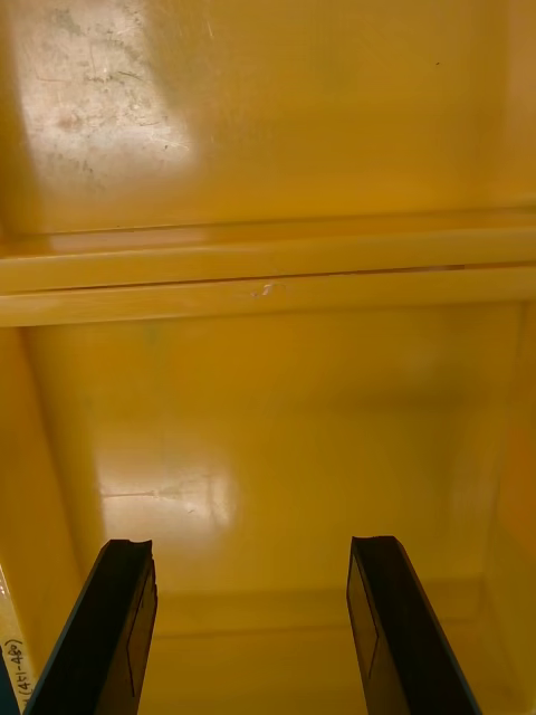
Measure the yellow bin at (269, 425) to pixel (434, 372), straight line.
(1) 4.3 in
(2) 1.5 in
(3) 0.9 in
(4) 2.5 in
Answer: (1)
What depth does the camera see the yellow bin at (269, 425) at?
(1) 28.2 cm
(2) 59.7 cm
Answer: (1)
